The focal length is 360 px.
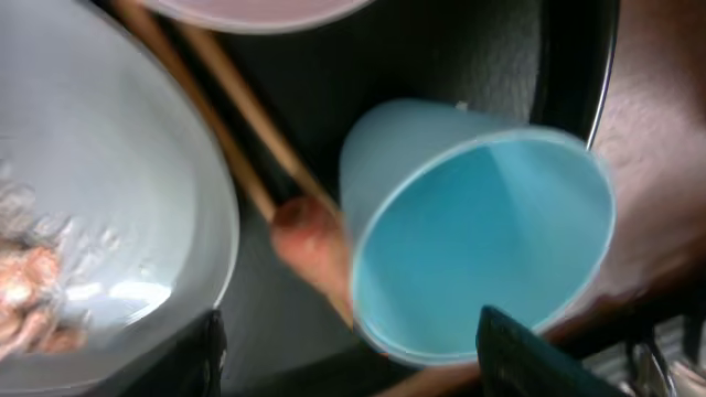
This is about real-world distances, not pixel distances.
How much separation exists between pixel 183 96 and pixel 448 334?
0.444ft

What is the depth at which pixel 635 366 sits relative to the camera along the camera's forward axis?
30.0 cm

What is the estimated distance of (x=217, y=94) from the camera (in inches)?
5.68

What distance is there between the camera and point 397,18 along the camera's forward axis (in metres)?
0.146

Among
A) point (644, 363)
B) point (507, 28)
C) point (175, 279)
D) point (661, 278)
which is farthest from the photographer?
point (644, 363)

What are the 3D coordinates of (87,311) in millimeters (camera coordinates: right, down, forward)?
(-133, 56, 177)

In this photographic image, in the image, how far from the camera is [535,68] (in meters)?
0.168

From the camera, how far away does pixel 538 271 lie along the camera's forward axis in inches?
4.77

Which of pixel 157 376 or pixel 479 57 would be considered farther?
pixel 479 57

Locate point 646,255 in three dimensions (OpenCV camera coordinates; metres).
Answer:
(0.209, 0.040, 0.253)

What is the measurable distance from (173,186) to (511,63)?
16.3cm

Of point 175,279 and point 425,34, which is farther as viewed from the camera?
point 175,279

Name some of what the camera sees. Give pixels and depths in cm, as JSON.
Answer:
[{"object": "carrot", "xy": [309, 238], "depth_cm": 14.6}]

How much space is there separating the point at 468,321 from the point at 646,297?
24.1 centimetres

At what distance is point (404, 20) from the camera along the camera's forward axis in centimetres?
14.7

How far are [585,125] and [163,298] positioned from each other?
0.224 meters

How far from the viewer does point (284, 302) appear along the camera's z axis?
0.203 metres

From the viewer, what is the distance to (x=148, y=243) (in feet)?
0.548
